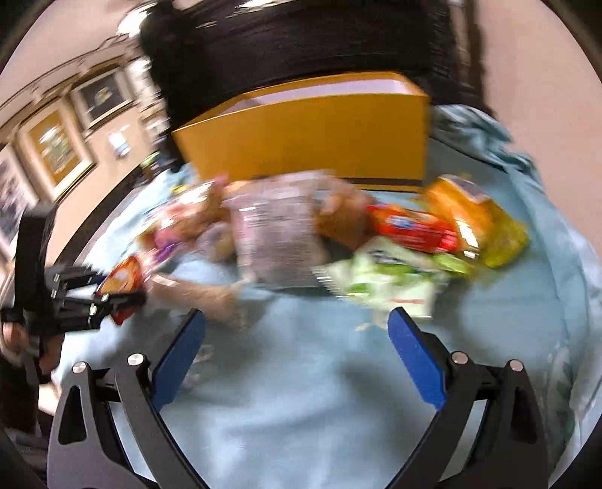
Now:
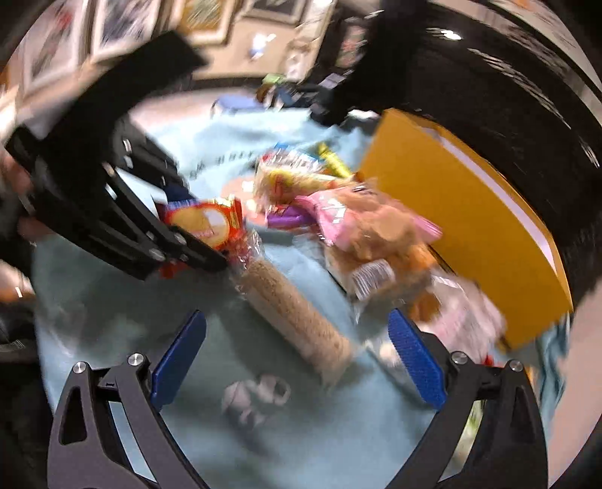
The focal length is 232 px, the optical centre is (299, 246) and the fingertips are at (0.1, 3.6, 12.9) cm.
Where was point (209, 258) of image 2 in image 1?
[129, 297]
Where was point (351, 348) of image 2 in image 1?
[225, 291]
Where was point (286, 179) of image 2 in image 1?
[154, 229]
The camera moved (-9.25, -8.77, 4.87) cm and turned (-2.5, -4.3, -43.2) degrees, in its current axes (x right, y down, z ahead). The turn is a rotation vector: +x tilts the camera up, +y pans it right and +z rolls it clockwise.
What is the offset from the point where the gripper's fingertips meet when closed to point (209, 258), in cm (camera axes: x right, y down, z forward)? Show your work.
Match in image 1: (129, 297)
Lens distortion: too large to triangulate
Estimated depth ≈ 15.3 cm
Right of the camera ≈ -6.3 cm
Down from the camera ≈ 0.8 cm
Offset = (right, down, depth) - fingertips = (-6.3, 0.8, 15.3) - (0.1, 3.6, 12.9) = (-6.4, -2.8, 2.4) cm
Would the fingertips close on that exact spot? no
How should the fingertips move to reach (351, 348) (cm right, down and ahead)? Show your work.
Match in image 1: (225, 291)
Lens distortion: too large to triangulate
Estimated depth ≈ 14.2 cm
Right of the camera ≈ 3.5 cm
Down from the camera ≈ 6.8 cm
Offset = (right, down, depth) - fingertips = (3.5, 6.8, 14.2) - (0.1, 3.6, 12.9) = (3.4, 3.2, 1.3) cm
Would the fingertips close on that exact spot? no
